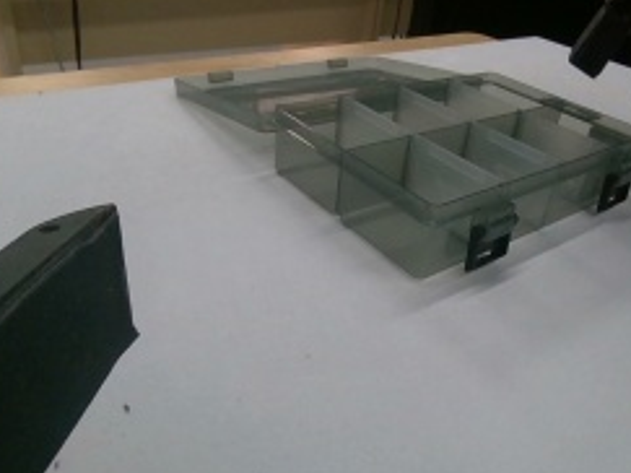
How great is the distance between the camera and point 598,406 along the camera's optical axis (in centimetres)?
21.0

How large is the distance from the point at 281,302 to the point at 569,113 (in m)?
0.253

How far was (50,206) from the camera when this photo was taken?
29.3 centimetres

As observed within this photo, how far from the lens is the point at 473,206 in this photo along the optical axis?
0.251 m

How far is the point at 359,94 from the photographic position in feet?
1.156

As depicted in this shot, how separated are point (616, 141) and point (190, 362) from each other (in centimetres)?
29.3

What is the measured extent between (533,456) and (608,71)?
21.60 inches

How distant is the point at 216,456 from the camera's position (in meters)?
0.182

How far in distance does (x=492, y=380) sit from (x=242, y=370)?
9.5 centimetres

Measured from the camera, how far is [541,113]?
0.363 m

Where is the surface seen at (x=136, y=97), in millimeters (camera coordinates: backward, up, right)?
(-422, 103, -133)

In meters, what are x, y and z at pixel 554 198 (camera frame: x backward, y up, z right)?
(-0.297, 0.020, 0.129)

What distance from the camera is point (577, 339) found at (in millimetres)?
239

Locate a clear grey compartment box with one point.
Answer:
[445, 159]

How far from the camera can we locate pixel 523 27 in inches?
49.60

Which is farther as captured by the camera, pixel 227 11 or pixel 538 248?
pixel 227 11

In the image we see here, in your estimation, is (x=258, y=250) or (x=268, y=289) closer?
(x=268, y=289)

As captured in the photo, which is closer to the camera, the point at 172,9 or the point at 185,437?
the point at 185,437
